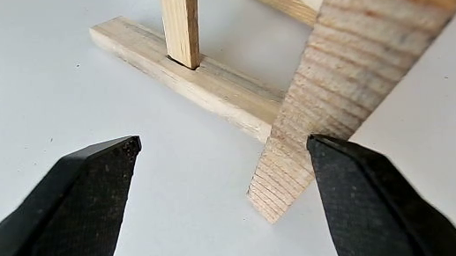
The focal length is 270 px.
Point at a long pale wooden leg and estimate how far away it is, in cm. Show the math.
Pixel: (385, 9)
Edges: (320, 10), (401, 77)
Size in pixels = √((401 − 320)² + (77 − 10)²) = 105 px
Actual size ≈ 2.8 cm
Distance from the camera = focal length × actual size ÷ size in pixels = 270 × 2.8 ÷ 105 = 7.2 cm
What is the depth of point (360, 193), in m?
0.066
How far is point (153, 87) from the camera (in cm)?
22.7
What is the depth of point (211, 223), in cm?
15.8
